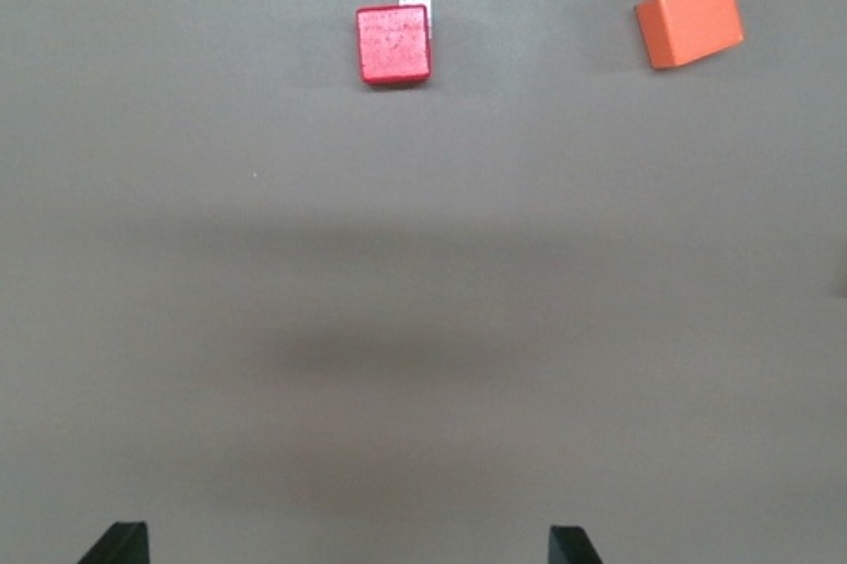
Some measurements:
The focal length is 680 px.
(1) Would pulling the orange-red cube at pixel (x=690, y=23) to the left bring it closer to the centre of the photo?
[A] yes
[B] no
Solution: A
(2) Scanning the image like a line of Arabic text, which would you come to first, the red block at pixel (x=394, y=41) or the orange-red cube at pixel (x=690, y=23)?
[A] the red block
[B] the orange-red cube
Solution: B
